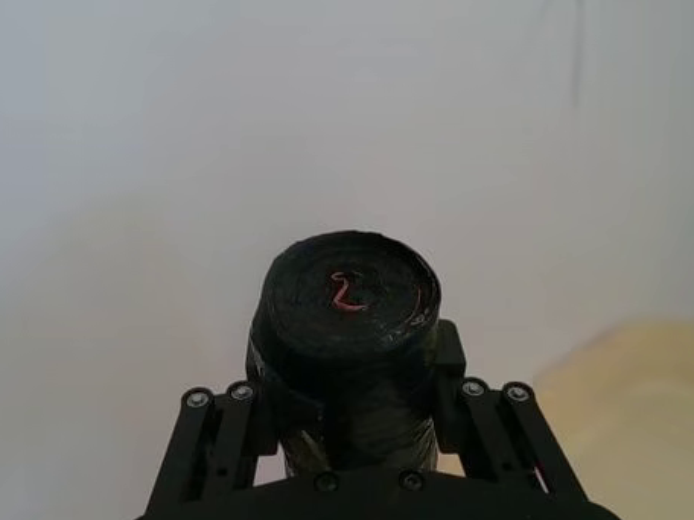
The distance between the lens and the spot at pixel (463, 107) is 41.2 cm.
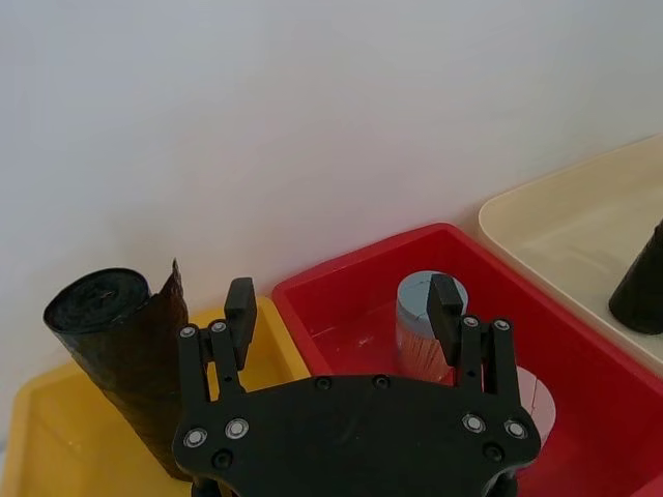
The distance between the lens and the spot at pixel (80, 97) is 21.8 cm.
